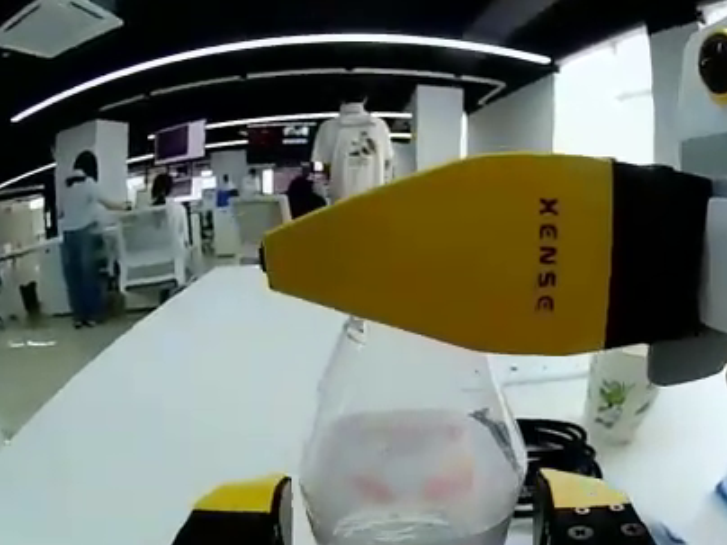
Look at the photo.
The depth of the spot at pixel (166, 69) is 393.0 centimeters.
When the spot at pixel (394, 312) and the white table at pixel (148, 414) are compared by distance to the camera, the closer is the spot at pixel (394, 312).
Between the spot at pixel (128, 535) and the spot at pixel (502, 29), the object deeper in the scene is the spot at pixel (502, 29).
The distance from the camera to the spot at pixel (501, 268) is 6.9 centimeters.
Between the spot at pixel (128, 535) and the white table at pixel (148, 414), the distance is 14.5 centimeters.
